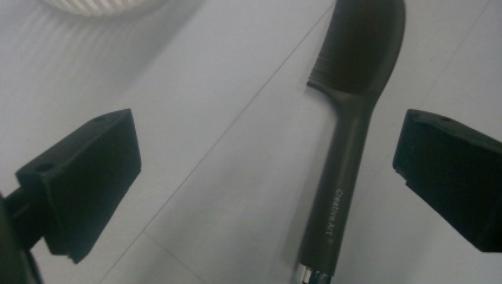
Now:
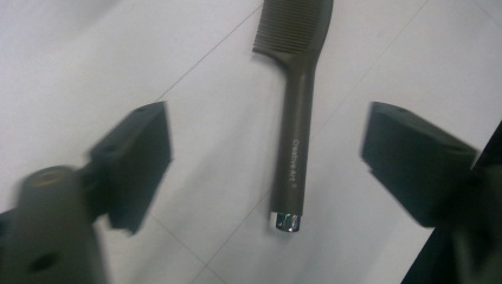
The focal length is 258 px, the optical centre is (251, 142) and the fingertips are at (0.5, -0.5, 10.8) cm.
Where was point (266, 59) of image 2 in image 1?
[321, 95]
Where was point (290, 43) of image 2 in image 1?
[348, 81]
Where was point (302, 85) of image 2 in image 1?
[354, 131]
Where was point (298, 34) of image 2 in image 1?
[358, 73]
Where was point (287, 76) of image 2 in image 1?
[339, 117]
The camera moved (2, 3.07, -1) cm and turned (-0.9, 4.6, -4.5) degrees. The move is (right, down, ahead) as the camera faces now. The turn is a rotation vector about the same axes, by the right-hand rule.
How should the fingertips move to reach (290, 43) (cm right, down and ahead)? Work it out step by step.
In image 1: (348, 81)
Lens distortion: small
With the camera's turn undone = (348, 81) rotated by (0.9, -4.6, 4.5) degrees = (330, 85)
Shift in y = 85 − 43 = 42 px
Pixels from centre = 85 − 142 = -57 px
Depth = (focal length × move down − pixels from centre × move ahead) ÷ shift = (258 × 3.07 − (-57) × (-1)) ÷ 42 = (792.06 − 57) ÷ 42 = 735.06 ÷ 42 = 17.5 cm
Right of the camera = (x − centre x) × depth ÷ focal length = (290 − 251) × 17.5 ÷ 258 = 2.6 cm
Down from the camera = (y − centre y) × depth ÷ focal length = (43 − 142) × 17.5 ÷ 258 = -6.7 cm
From the fingertips = (right, down, depth) − fingertips = (2.6, -6.7, 17.5) − (0.5, -0.5, 10.8) = (2.1, -6.2, 6.7) cm
Would the fingertips close on that exact spot? no
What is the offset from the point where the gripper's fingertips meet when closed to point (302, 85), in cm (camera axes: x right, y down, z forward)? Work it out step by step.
In image 1: (354, 131)
Lens distortion: small
With the camera's turn undone = (354, 131) rotated by (0.9, -4.6, 4.5) degrees = (331, 134)
Shift in y = 134 − 85 = 49 px
Pixels from centre = 134 − 142 = -8 px
Depth = (focal length × move down − pixels from centre × move ahead) ÷ shift = (258 × 3.07 − (-8) × (-1)) ÷ 49 = (792.06 − 8) ÷ 49 = 784.06 ÷ 49 = 16.0 cm
Right of the camera = (x − centre x) × depth ÷ focal length = (302 − 251) × 16.0 ÷ 258 = 3.2 cm
Down from the camera = (y − centre y) × depth ÷ focal length = (85 − 142) × 16.0 ÷ 258 = -3.5 cm
From the fingertips = (right, down, depth) − fingertips = (3.2, -3.5, 16.0) − (0.5, -0.5, 10.8) = (2.7, -3.0, 5.2) cm
Would the fingertips close on that exact spot? no
